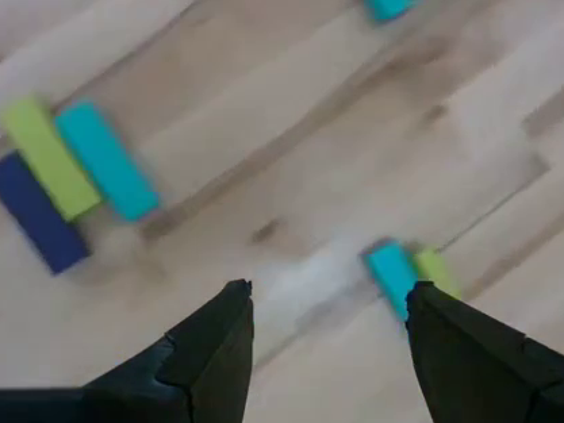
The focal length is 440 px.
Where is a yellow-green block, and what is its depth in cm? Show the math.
Position in the image: (27, 122)
Opposite edges: (15, 101), (84, 211)
Size in the image = √((84 − 15)² + (211 − 101)²) = 130 px
Actual size ≈ 7.6 cm
Distance from the camera = focal length × actual size ÷ size in the image = 440 × 7.6 ÷ 130 = 25.7 cm
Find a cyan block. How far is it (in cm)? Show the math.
Position in the image: (388, 260)
Opposite edges: (381, 289), (414, 268)
Size in the image = √((414 − 381)² + (289 − 268)²) = 39 px
Actual size ≈ 2.6 cm
Distance from the camera = focal length × actual size ÷ size in the image = 440 × 2.6 ÷ 39 = 29.3 cm
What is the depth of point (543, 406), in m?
0.056
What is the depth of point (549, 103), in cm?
32.1
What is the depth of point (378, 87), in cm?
30.2
